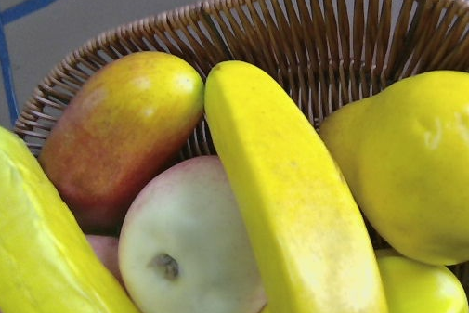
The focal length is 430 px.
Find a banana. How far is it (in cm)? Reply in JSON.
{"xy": [310, 240], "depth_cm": 12.6}
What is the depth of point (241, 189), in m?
0.140
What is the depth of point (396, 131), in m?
0.159
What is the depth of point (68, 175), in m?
0.205
